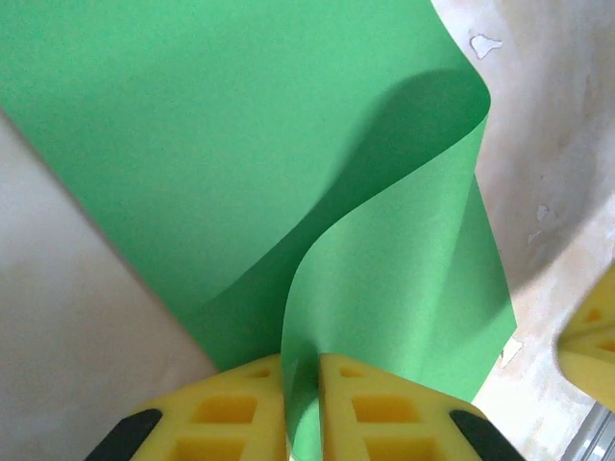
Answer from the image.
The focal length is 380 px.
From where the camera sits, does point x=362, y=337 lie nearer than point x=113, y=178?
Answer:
no
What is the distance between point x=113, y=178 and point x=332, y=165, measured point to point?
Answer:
Around 5 centimetres, point to point.
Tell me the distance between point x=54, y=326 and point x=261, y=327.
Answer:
The distance is about 4 centimetres.
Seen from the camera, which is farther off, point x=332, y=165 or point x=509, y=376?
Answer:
Point x=509, y=376 is more distant.
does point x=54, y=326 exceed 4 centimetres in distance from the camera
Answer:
yes
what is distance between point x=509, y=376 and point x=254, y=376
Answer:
Best guess: 13 centimetres.
